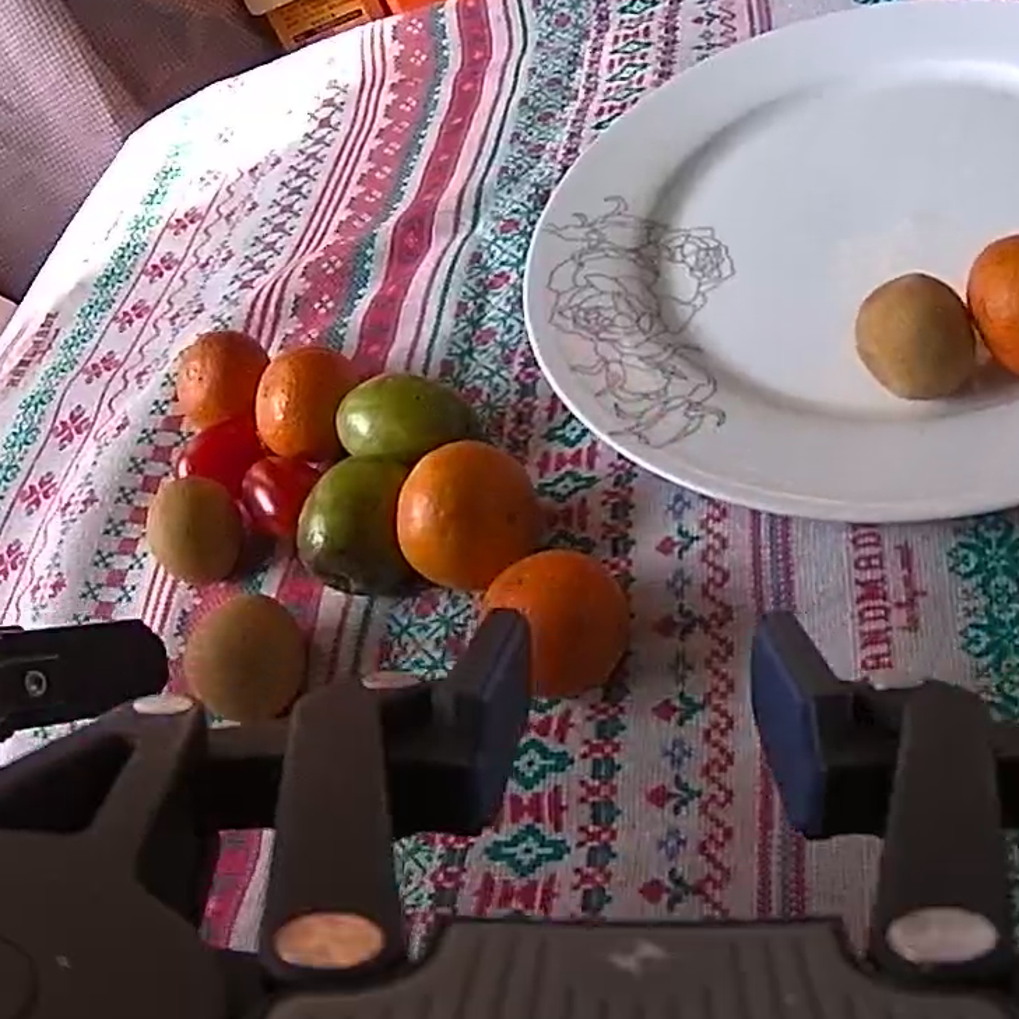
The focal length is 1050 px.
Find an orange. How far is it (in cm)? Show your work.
Location: (565, 618)
Edges: (528, 557), (604, 682)
Size in the image = sqrt((604 - 528)^2 + (682 - 557)^2) = 146 px
Physical size: about 2.8 cm
Depth = focal length * physical size / size in the image = 1050 * 2.8 / 146 = 20.1 cm
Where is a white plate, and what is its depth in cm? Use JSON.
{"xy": [871, 122], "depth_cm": 30.1}
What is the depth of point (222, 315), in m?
0.34
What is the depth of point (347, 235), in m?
0.35
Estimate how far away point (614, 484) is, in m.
0.24
